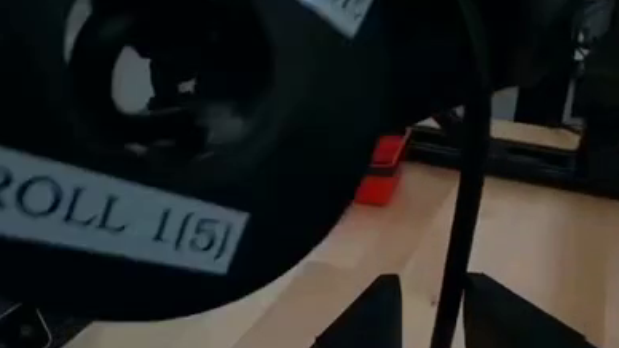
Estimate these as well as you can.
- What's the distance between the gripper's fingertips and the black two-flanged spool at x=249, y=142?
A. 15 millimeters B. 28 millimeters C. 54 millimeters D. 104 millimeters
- C.
